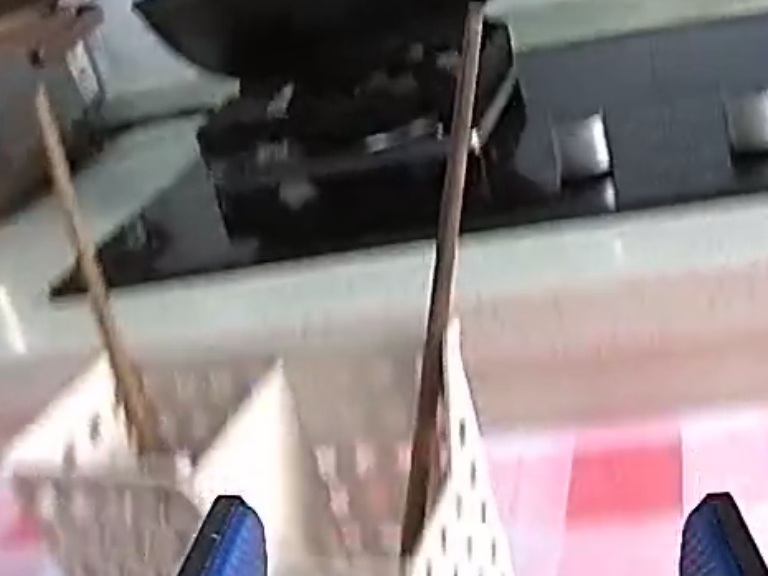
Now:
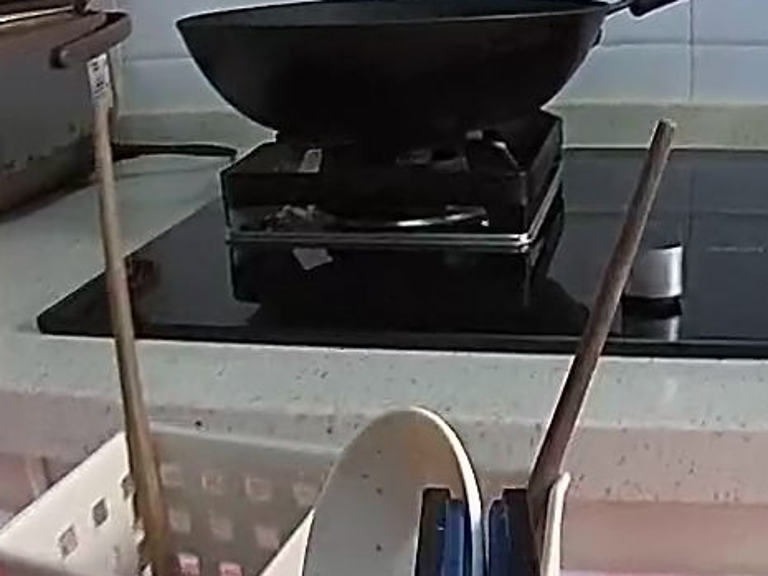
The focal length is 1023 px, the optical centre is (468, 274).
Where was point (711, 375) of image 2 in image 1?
[649, 231]
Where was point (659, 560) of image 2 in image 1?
[618, 407]
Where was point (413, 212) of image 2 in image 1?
[376, 132]
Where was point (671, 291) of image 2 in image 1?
[601, 161]
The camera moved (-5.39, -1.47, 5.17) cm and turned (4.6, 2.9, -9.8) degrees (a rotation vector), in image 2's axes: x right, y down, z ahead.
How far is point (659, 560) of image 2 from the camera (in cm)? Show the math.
In image 1: (618, 407)
Lens distortion: too large to triangulate
Depth: about 46.8 cm
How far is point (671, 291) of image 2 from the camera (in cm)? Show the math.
In image 1: (601, 161)
Lens distortion: small
Corrected for the turn = (601, 161) rotated by (-4.6, -2.9, 9.8) degrees = (558, 263)
Shift in x = 558 - 671 = -113 px
Pixels from centre = 558 - 468 = 90 px
Depth = (focal length * move right - pixels from centre * move ahead) / shift = (1023 * (-5.39) - 90 * 5.17) / (-113) = (-5513.97 - 465.3) / (-113) = -5979.27 / (-113) = 52.9 cm
